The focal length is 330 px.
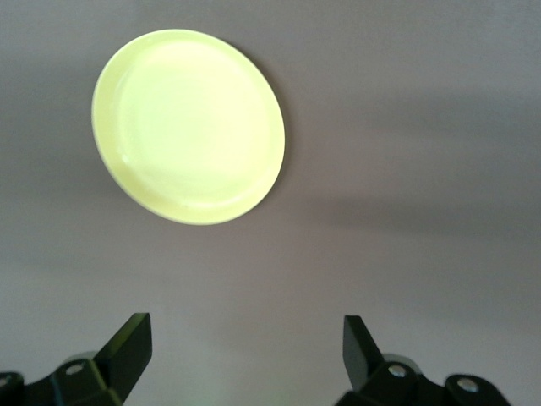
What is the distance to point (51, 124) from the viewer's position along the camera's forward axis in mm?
338

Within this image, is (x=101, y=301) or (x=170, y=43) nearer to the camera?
(x=170, y=43)

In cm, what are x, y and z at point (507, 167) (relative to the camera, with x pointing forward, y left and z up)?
(30.8, -22.3, 3.5)

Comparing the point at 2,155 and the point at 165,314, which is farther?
the point at 165,314

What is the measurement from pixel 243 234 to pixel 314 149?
12.7 centimetres

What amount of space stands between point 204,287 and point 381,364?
330 mm

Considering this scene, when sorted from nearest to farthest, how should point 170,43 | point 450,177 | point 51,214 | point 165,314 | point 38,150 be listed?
point 170,43 → point 450,177 → point 38,150 → point 51,214 → point 165,314

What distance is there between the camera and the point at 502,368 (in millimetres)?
423

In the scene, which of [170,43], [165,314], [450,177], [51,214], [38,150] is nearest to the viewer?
[170,43]

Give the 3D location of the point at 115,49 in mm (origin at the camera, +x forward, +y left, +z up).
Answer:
(298, 145, 142)

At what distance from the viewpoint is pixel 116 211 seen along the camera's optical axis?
1.238ft

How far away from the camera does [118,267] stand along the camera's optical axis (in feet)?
1.360

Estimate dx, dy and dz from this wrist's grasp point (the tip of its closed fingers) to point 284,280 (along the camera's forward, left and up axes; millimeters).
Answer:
(232, -25, -32)

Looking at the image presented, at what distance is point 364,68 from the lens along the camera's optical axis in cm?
28.3

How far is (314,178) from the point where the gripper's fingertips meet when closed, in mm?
198

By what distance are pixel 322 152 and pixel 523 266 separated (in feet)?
0.839

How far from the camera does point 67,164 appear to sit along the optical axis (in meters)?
0.357

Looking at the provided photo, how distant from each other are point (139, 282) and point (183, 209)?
14.0 centimetres

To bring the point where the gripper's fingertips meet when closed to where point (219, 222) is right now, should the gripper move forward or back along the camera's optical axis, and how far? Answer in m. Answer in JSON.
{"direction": "forward", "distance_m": 0.185}

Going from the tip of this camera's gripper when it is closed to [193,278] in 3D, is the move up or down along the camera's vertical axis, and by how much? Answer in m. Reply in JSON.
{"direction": "down", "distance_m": 0.033}

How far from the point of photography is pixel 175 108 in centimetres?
31.3

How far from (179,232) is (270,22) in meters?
0.239

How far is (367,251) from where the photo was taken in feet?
1.198

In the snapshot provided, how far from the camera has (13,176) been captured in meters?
0.370

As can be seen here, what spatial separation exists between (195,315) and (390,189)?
11.68 inches

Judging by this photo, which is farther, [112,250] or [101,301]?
[101,301]

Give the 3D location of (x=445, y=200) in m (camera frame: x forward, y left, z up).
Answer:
(0.328, -0.174, 0.004)
